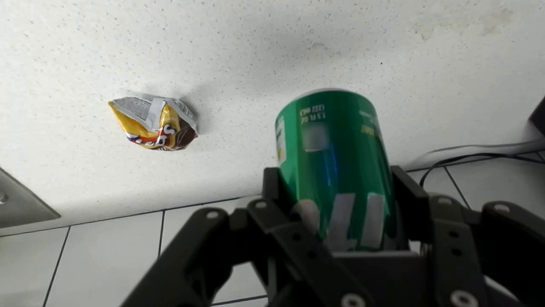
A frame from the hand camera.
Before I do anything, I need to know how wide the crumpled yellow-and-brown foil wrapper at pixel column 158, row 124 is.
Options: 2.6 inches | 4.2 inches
4.2 inches
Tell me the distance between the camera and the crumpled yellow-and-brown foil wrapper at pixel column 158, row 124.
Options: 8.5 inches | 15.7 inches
15.7 inches
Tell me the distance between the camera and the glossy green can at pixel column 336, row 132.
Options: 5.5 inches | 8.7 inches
5.5 inches
